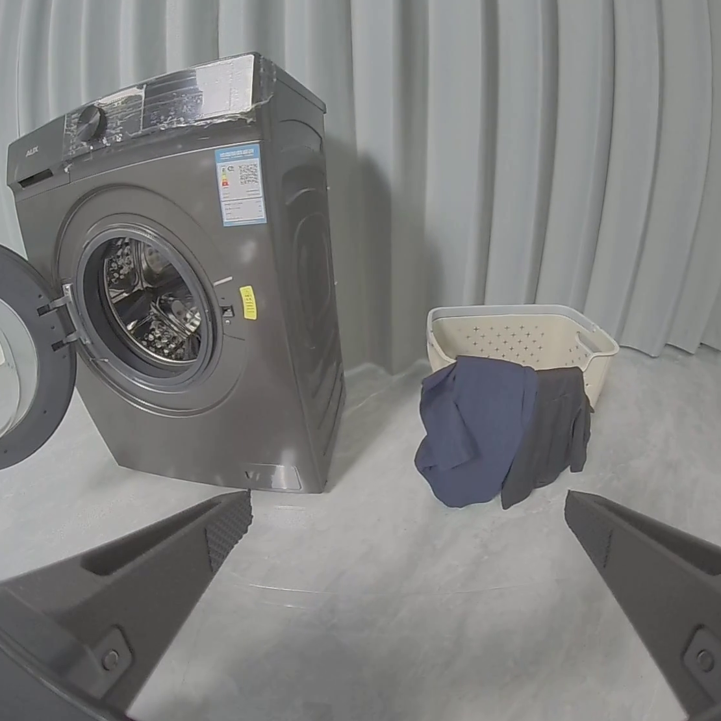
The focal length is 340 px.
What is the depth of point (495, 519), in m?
0.647
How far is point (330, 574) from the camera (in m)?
0.543
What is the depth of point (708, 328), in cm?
117.8
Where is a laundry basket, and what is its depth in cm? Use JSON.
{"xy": [505, 316], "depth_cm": 81.1}
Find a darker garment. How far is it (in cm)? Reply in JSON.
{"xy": [555, 423], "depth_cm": 60.1}
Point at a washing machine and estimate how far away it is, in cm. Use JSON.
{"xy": [297, 257], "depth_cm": 55.8}
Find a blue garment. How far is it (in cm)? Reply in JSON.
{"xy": [471, 419], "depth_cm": 57.6}
